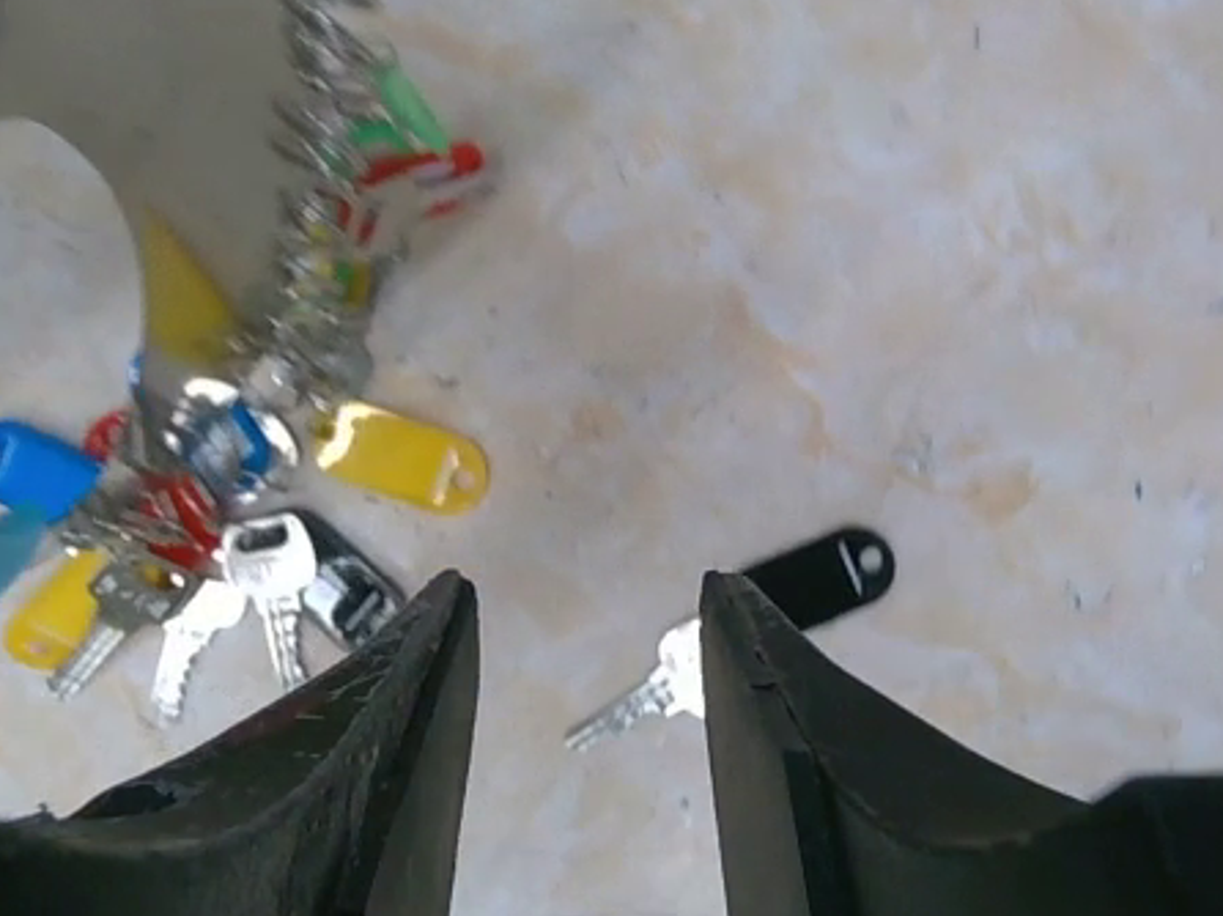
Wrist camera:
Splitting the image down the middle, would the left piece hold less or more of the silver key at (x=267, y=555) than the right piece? More.
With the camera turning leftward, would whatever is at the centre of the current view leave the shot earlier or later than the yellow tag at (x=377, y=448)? Earlier.
